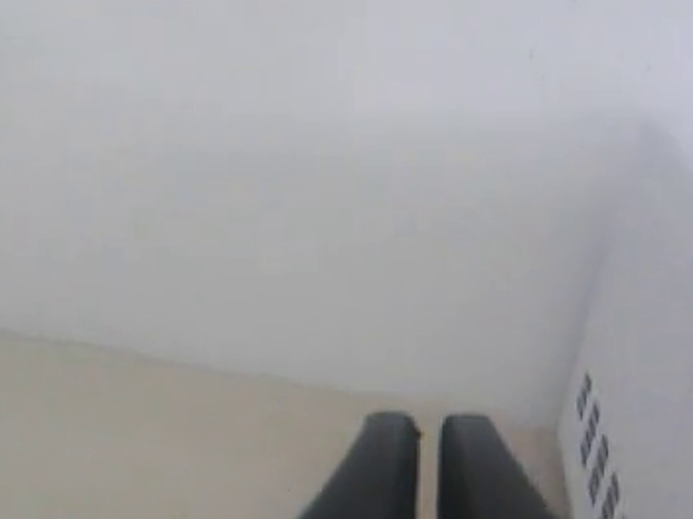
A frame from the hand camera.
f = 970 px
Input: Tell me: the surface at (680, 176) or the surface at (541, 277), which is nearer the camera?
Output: the surface at (680, 176)
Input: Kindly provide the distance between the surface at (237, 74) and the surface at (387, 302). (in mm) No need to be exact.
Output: 194 millimetres
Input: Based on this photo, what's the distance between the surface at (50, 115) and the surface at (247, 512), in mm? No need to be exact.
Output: 300 millimetres
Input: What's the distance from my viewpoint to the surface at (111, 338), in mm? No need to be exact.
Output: 756 millimetres
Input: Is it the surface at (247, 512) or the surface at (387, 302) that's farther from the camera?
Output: the surface at (387, 302)
